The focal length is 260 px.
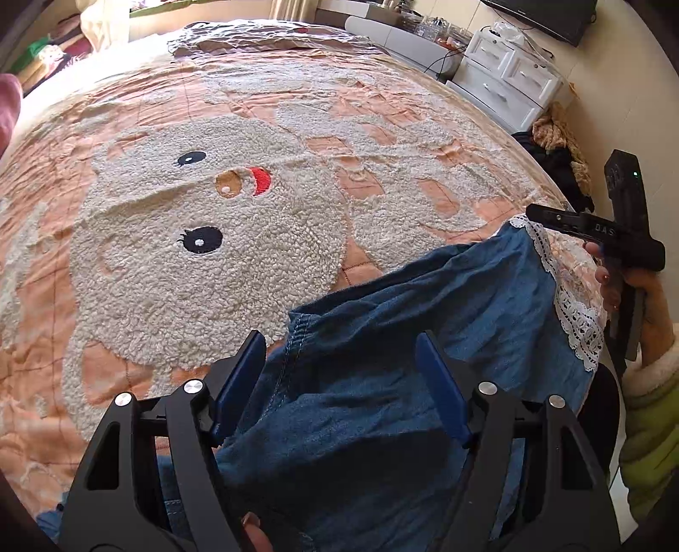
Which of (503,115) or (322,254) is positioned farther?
(503,115)

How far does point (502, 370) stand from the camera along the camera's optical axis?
13.7cm

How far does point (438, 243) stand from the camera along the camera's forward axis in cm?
22.6

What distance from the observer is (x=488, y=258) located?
19.3 cm

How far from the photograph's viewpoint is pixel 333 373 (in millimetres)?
125

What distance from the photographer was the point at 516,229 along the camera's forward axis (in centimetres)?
21.7

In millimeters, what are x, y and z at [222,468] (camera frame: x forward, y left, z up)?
(77, 48, -82)

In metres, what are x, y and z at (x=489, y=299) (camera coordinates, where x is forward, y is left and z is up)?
(0.167, -0.109, -0.020)

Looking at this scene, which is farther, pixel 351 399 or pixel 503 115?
pixel 503 115

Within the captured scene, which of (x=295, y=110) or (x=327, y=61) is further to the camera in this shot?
(x=327, y=61)

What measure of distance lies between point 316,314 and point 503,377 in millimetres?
127

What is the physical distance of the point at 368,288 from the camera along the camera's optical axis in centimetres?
16.0

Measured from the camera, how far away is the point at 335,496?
8.1 centimetres

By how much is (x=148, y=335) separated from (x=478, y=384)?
0.572ft

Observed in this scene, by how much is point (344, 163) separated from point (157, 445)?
28.4 cm

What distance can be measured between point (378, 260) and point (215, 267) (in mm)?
118

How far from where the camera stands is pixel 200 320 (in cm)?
14.4
